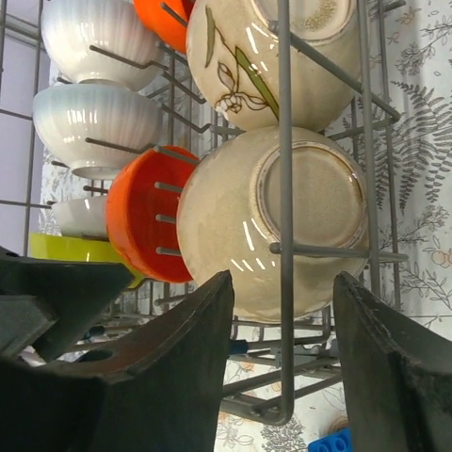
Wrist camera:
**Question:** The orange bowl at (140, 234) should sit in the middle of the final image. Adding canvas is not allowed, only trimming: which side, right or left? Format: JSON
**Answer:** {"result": "right"}

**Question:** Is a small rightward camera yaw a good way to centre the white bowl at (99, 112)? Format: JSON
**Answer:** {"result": "no"}

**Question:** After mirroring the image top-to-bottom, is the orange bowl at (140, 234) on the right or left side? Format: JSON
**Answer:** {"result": "left"}

